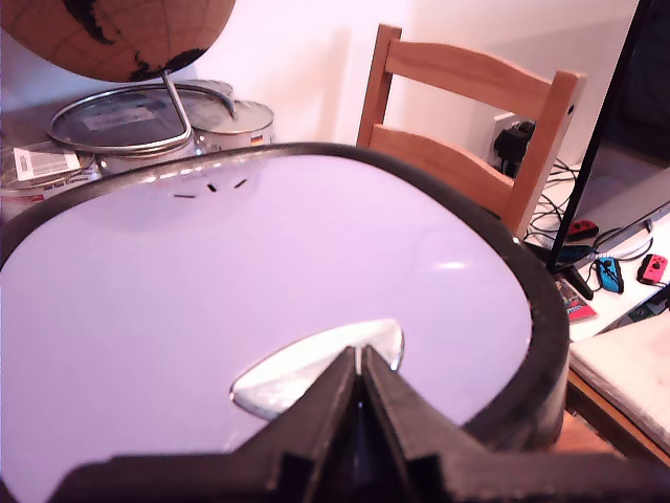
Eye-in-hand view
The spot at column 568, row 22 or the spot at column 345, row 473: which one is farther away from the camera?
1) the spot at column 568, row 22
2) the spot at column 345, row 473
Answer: 1) the spot at column 568, row 22
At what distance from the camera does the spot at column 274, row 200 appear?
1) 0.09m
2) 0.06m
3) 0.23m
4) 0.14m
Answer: 3) 0.23m
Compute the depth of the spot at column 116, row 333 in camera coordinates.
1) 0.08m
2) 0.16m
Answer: 2) 0.16m
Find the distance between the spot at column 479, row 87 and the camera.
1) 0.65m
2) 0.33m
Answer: 1) 0.65m
